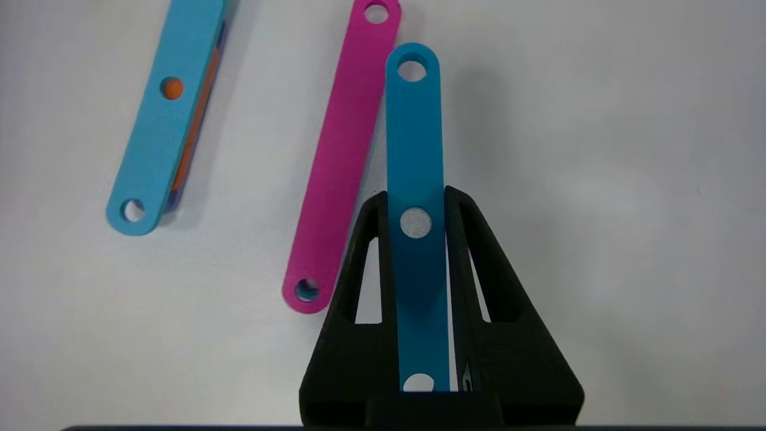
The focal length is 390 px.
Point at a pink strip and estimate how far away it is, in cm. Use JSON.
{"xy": [371, 38], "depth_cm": 15.3}
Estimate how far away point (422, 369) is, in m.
0.13
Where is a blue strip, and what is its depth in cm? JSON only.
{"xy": [413, 97], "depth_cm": 12.8}
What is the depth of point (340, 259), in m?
0.15
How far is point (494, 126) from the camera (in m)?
0.17
